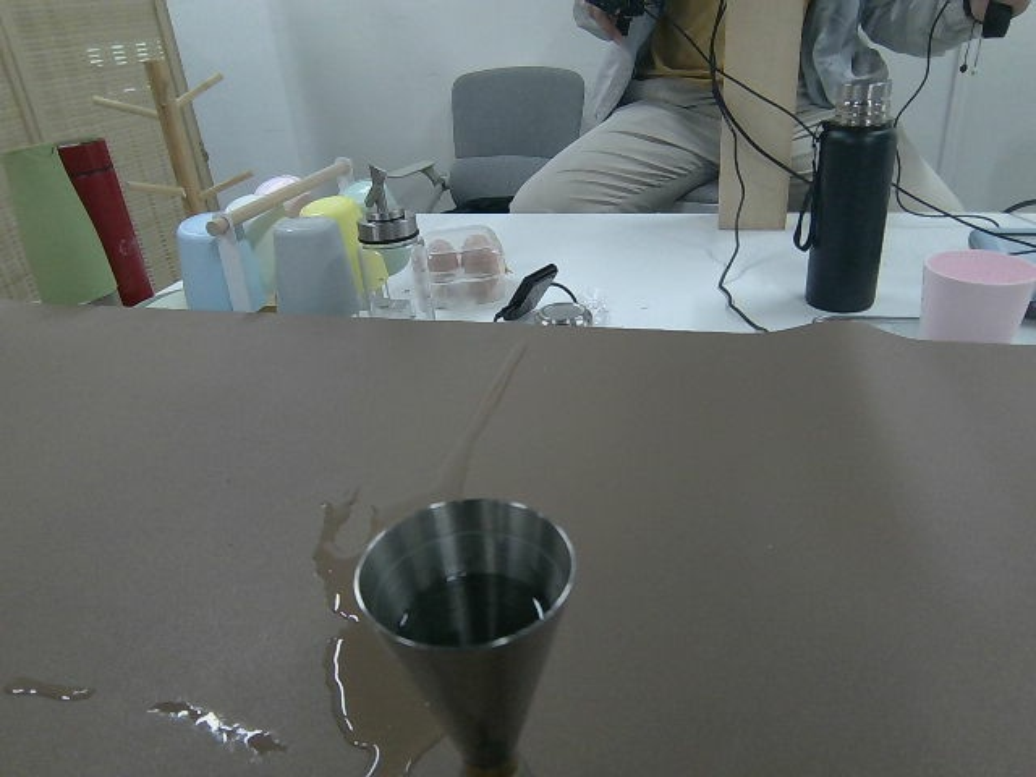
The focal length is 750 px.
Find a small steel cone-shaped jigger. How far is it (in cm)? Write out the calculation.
Position in the image: (465, 583)
Edges: (356, 597), (545, 654)
Apparent size = √((545 - 356)² + (654 - 597)²) = 197 px
Actual size ≈ 4.7 cm
Depth = focal length · actual size / apparent size = 750 · 4.7 / 197 = 17.9 cm
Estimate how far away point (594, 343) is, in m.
0.531
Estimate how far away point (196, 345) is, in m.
0.582
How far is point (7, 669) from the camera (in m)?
0.300
